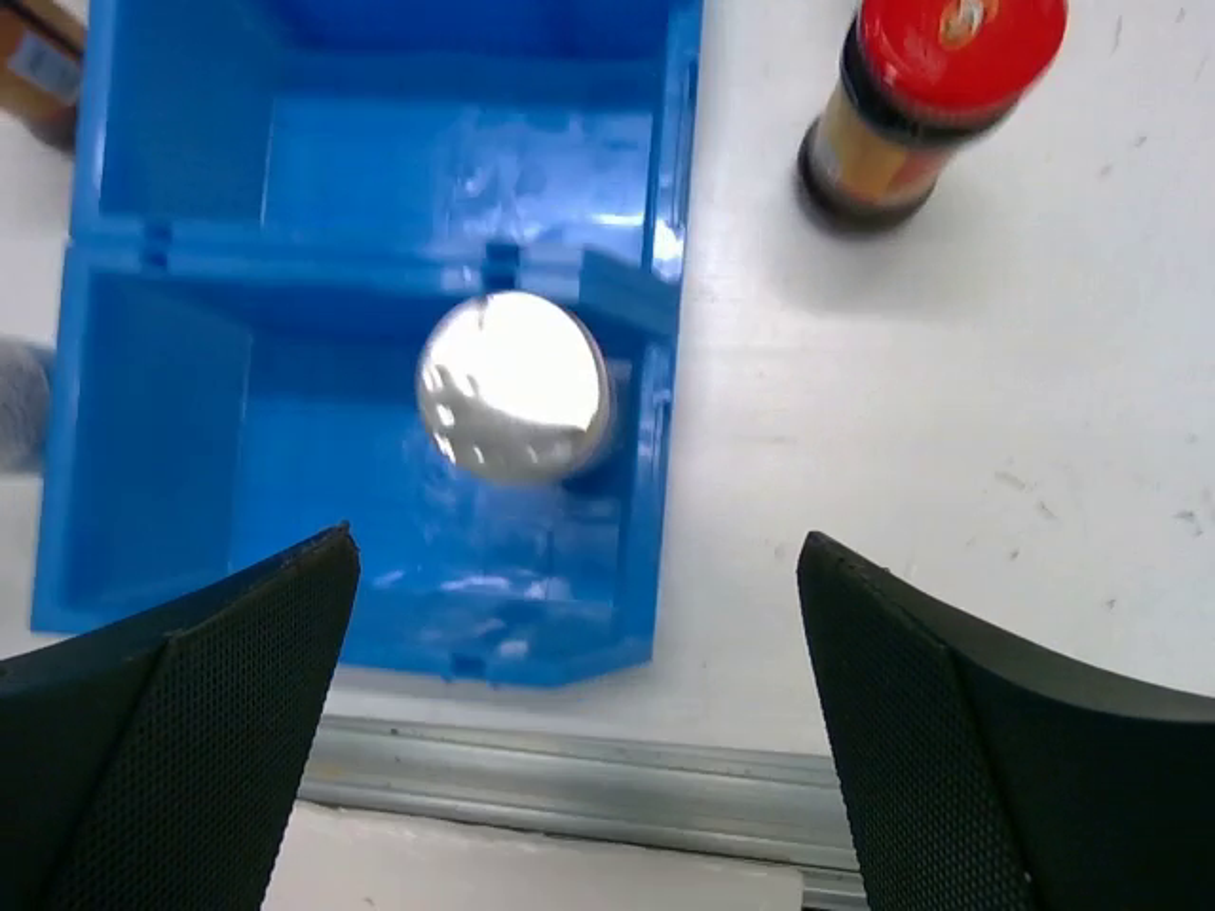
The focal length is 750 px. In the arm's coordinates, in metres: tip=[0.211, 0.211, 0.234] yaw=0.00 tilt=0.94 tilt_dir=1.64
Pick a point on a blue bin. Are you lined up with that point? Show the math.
Blue bin: pixel (310, 175)
Where the gripper would land if lowered vertically: (632, 526)
Error right in the image: about -0.174 m
Error up in the image: about 0.182 m
Image right, in the arm's axes = (cos(yaw), sin(yaw)) = (cos(0.00), sin(0.00)) = (1.000, 0.000)
Image up, in the arm's axes = (-sin(yaw), cos(yaw)) = (0.000, 1.000)
Move = error right * image right + error up * image up = -0.174 * (1.000, 0.000) + 0.182 * (0.000, 1.000) = (-0.174, 0.182) m
Target = tip + move = (0.211, 0.211) + (-0.174, 0.182) = (0.037, 0.393) m
Distance to move = sqrt((-0.174)^2 + 0.182^2) = 0.252 m
Lined up (within 0.02 m)? 0.252 >= 0.02, so no
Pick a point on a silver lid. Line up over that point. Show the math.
Silver lid: pixel (513, 374)
Where the gripper would land if lowered vertically: (632, 526)
Error right in the image: about -0.030 m
Error up in the image: about 0.048 m
Image right, in the arm's axes = (cos(yaw), sin(yaw)) = (cos(0.00), sin(0.00)) = (1.000, 0.000)
Image up, in the arm's axes = (-sin(yaw), cos(yaw)) = (0.000, 1.000)
Move = error right * image right + error up * image up = -0.030 * (1.000, 0.000) + 0.048 * (0.000, 1.000) = (-0.030, 0.048) m
Target = tip + move = (0.211, 0.211) + (-0.030, 0.048) = (0.181, 0.259) m
Distance to move = sqrt((-0.030)^2 + 0.048^2) = 0.057 m
Lined up before the move (within 0.02 m)? 0.057 >= 0.02, so no
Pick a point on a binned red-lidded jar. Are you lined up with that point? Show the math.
Binned red-lidded jar: pixel (934, 71)
Where the gripper would land if lowered vertically: (632, 526)
Error right in the image: about 0.104 m
Error up in the image: about 0.151 m
Image right, in the arm's axes = (cos(yaw), sin(yaw)) = (cos(0.00), sin(0.00)) = (1.000, 0.000)
Image up, in the arm's axes = (-sin(yaw), cos(yaw)) = (0.000, 1.000)
Move = error right * image right + error up * image up = 0.104 * (1.000, 0.000) + 0.151 * (0.000, 1.000) = (0.104, 0.151) m
Target = tip + move = (0.211, 0.211) + (0.104, 0.151) = (0.315, 0.362) m
Distance to move = sqrt(0.104^2 + 0.151^2) = 0.183 m
Lined up (within 0.02 m)? 0.183 >= 0.02, so no
